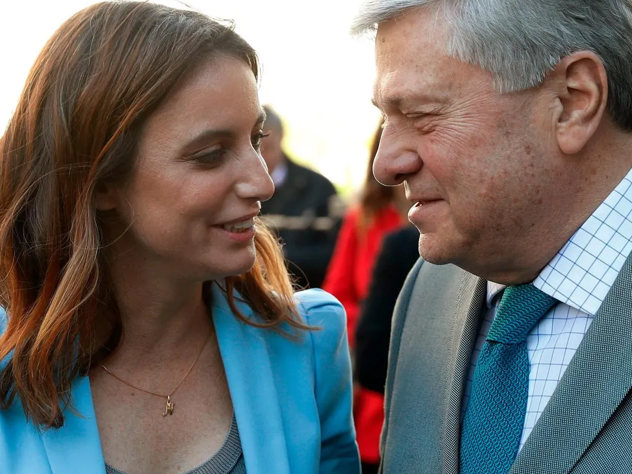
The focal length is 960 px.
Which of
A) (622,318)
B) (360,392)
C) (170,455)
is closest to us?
(622,318)

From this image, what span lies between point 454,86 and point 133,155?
0.72 meters

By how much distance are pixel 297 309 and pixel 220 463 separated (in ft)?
1.52

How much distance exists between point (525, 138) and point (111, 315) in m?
1.05

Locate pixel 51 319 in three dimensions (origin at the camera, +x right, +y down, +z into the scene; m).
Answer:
(-0.58, 0.18, 2.13)

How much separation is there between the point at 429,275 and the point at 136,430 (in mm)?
806

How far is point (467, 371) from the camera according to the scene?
2.06m

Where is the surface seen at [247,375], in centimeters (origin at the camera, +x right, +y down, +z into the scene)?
(-16, 33, 229)

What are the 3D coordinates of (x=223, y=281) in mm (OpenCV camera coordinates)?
(-241, 115, 2506)

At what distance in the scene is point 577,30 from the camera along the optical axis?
1.88m

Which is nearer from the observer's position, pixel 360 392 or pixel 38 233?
pixel 38 233

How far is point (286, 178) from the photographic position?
24.1ft

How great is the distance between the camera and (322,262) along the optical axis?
260 inches

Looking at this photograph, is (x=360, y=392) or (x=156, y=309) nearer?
(x=156, y=309)

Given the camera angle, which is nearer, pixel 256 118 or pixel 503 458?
pixel 503 458

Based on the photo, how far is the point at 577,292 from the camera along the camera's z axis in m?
1.89

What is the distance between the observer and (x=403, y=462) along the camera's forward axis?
2.15m

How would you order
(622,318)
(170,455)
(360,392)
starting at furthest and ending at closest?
1. (360,392)
2. (170,455)
3. (622,318)

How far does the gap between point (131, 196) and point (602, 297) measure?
1.05 m

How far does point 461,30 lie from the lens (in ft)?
6.20

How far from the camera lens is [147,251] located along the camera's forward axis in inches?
88.6

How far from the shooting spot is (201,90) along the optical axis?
7.01ft

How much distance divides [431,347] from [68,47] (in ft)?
3.48
